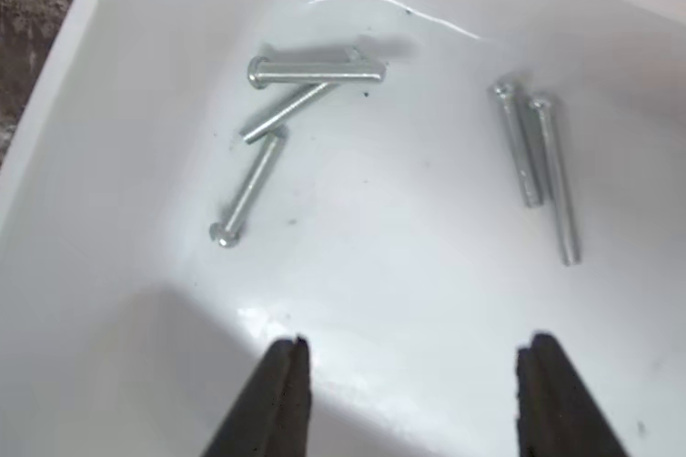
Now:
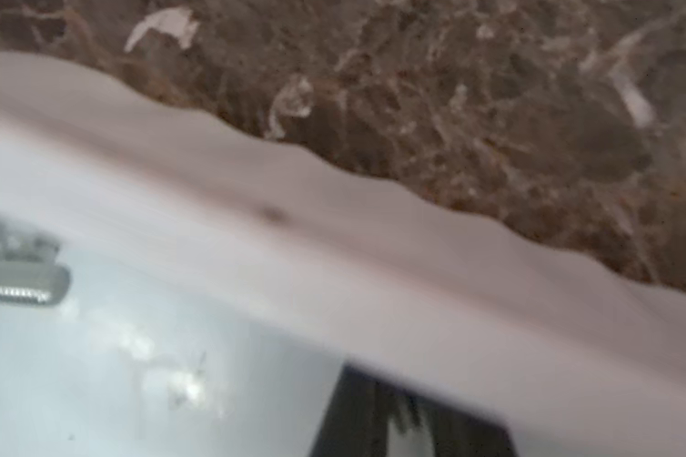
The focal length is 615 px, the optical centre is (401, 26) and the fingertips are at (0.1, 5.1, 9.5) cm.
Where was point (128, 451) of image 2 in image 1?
[400, 190]
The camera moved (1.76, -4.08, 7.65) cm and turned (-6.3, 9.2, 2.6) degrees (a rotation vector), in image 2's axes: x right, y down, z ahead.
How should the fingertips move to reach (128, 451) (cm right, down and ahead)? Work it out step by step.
In image 1: (400, 190)
Lens distortion: small
With the camera's turn undone = (400, 190) rotated by (6.3, -9.2, -2.6) degrees = (307, 123)
Parallax in y = 123 − 451 = -328 px
Pixels from centre = 123 − 26 = 97 px
Depth = (focal length × move down − pixels from centre × move ahead) / parallax = (615 × (-4.08) − 97 × 7.65) / (-328) = (-2509.2 − 742.05) / (-328) = -3251.25 / (-328) = 9.9 cm
Right of the camera ≈ -4.4 cm
Down from the camera ≈ 6.4 cm
Offset = (right, down, depth) − fingertips = (-4.4, 6.4, 9.9) − (0.1, 5.1, 9.5) = (-4.5, 1.3, 0.4) cm
Between the fingers? maybe
